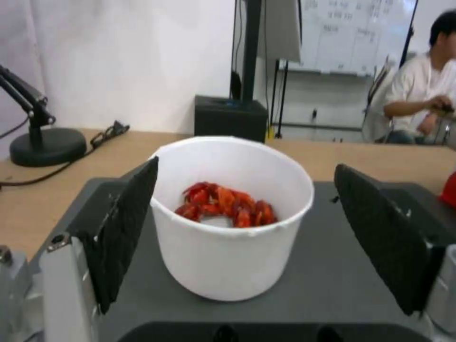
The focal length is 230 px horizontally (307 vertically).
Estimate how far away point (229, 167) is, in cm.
42.5
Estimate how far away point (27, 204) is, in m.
0.398
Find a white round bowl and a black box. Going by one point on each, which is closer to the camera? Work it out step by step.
White round bowl: at (221, 262), depth ≈ 25.9 cm
Black box: at (219, 115), depth ≈ 62.3 cm
Comparison: 25.9 < 62.3
Closer: white round bowl
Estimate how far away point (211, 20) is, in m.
0.670
